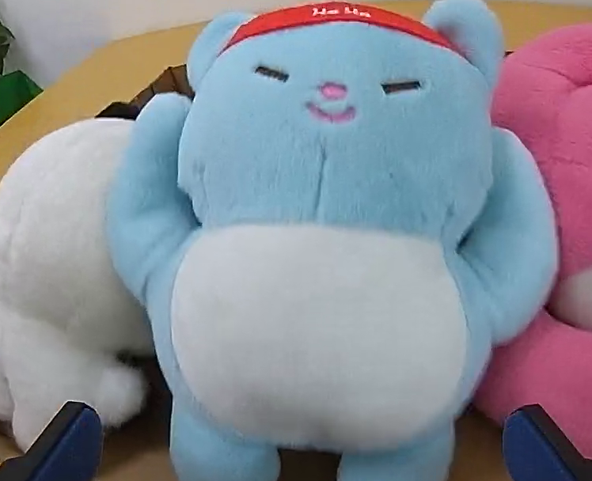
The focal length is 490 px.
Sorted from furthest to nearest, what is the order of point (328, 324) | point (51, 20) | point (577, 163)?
point (51, 20) → point (577, 163) → point (328, 324)

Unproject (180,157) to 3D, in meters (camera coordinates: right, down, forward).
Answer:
(-0.040, -0.029, 0.165)

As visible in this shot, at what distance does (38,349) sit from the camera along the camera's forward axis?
0.687 feet

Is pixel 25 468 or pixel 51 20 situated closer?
pixel 25 468

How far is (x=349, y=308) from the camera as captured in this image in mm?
144

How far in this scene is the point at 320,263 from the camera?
146mm

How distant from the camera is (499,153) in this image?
0.589 ft

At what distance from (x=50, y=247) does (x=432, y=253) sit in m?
0.164

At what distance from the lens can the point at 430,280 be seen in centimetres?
15.2

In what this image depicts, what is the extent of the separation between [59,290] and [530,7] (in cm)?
74.8

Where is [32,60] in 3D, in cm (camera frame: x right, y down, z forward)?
(-68.4, -47.3, 106.3)

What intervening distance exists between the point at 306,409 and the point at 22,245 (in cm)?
15.4

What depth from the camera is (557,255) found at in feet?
0.618

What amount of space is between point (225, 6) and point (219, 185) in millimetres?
809

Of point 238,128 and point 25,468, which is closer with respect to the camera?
point 25,468

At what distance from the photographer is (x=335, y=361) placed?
143 millimetres

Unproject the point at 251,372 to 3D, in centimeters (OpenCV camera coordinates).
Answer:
(-1.4, 4.0, 14.5)

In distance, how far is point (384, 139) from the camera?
5.83 inches

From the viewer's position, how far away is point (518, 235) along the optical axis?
6.72 inches

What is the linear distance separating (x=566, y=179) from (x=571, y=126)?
2.8 cm

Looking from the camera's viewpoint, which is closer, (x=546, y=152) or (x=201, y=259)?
(x=201, y=259)

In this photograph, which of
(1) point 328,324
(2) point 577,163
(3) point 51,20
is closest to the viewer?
(1) point 328,324
